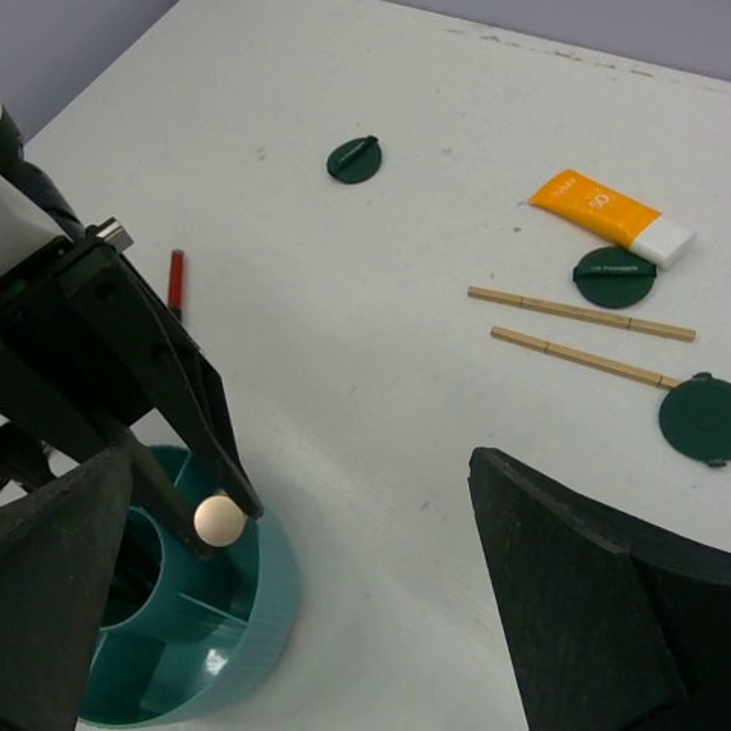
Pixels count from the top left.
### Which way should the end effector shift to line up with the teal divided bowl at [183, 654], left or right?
left

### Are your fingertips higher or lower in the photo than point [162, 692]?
higher

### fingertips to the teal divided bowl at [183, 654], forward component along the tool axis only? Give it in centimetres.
approx. 3.3 centimetres

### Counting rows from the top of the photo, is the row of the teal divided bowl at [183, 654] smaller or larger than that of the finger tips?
larger

